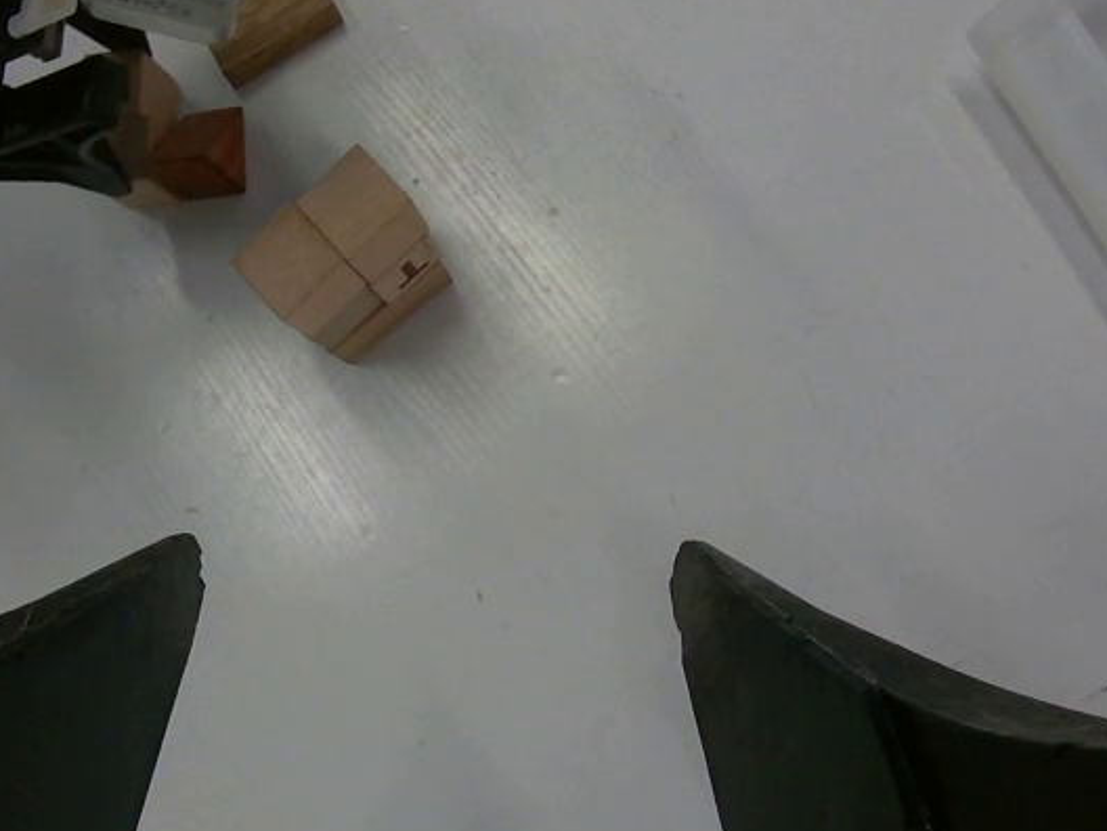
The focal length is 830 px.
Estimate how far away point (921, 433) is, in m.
0.325
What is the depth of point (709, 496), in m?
0.337
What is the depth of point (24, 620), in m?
0.103
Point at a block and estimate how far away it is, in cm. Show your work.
Pixel: (198, 164)
Edge pixels: (152, 153), (244, 153)
Span in the image = 244 - 152 = 92 px
Physical span ~ 4.0 cm
Distance from the camera = focal length * physical span / span in the image = 830 * 4.0 / 92 = 36.1 cm
